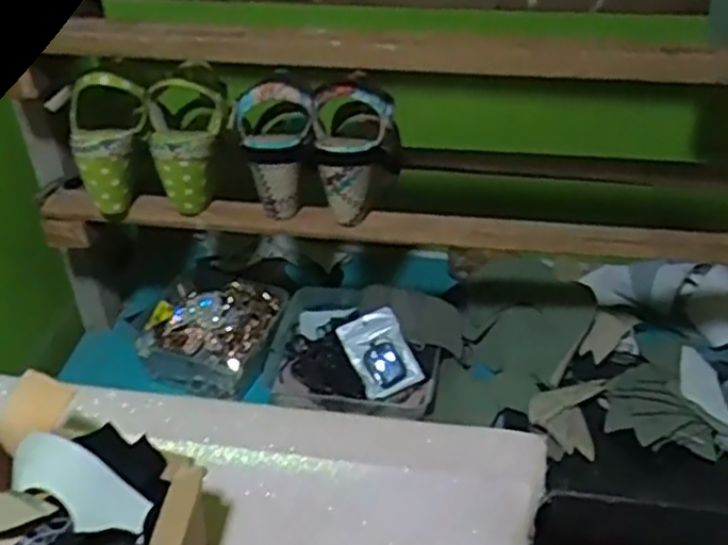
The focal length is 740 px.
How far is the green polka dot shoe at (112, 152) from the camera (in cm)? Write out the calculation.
Edges: (119, 75), (101, 213)
Real size across the view ≈ 14.2 cm
Size in the image = √((119 - 101)² + (213 - 75)²) = 139 px
Distance = focal length · real size / size in the image = 740 · 14.2 / 139 = 75.6 cm
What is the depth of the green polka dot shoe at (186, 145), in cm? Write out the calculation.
Edges: (186, 78), (186, 215)
Real size across the view ≈ 14.1 cm
Size in the image = 215 - 78 = 137 px
Distance = focal length · real size / size in the image = 740 · 14.1 / 137 = 76.2 cm
